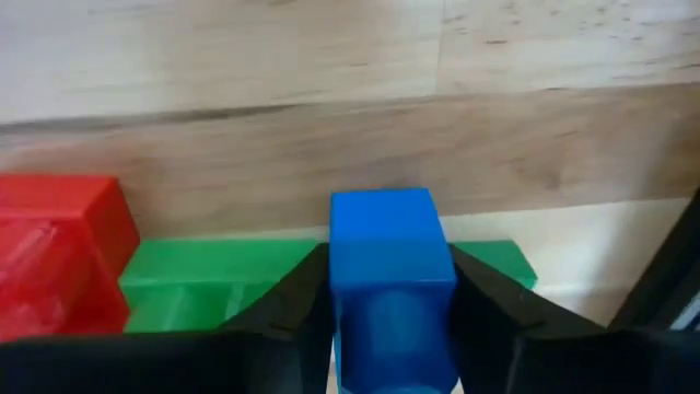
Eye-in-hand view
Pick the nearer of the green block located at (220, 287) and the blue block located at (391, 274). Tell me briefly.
The blue block.
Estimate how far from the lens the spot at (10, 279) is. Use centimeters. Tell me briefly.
Approximately 8.0 cm.
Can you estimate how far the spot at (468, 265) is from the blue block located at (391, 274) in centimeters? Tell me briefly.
Somewhere around 2.1 cm.
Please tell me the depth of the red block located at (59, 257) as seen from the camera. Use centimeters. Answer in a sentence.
The red block located at (59, 257) sits about 8.9 cm away.
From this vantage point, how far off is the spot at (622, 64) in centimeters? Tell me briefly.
9.8 cm from the camera.
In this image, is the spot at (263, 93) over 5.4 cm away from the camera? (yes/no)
yes
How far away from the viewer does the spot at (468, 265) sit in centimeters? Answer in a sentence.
Its depth is about 8.8 cm.
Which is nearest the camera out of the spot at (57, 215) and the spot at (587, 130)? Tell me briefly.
Should be the spot at (57, 215).
